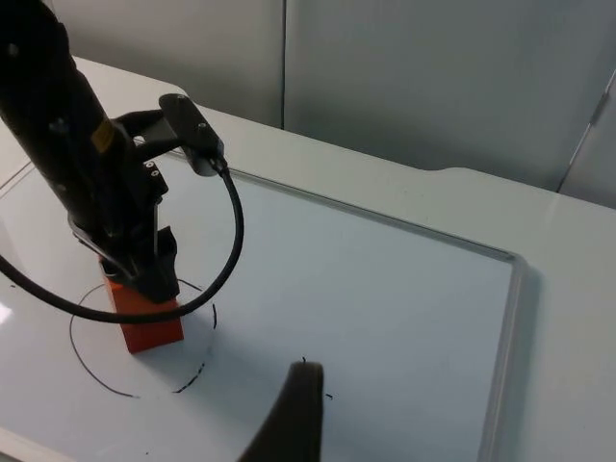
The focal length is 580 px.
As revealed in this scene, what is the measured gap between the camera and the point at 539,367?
1.853 feet

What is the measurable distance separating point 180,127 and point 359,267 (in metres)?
0.276

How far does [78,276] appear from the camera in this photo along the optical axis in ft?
1.948

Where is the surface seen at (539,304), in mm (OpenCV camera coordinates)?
(242, 59, 617)

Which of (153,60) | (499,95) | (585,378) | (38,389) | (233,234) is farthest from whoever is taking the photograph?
(153,60)

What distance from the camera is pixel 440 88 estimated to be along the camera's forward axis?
29.08 inches

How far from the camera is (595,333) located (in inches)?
23.50

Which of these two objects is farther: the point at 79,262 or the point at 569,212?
the point at 569,212

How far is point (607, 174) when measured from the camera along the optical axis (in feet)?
2.400

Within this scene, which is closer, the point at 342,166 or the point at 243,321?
the point at 243,321

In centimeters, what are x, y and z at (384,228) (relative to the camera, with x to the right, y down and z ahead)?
(8.8, -2.2, 66.9)

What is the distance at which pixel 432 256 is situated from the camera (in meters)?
0.645

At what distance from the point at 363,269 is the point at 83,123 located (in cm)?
35.3

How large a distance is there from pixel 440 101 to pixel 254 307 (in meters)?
0.373

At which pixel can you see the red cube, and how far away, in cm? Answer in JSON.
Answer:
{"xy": [149, 330], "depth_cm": 52.0}

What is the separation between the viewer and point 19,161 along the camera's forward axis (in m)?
0.713

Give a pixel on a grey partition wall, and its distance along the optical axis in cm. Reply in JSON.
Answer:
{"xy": [433, 78], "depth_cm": 73.3}

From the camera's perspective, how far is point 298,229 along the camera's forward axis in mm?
659

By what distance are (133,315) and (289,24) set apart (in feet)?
1.488
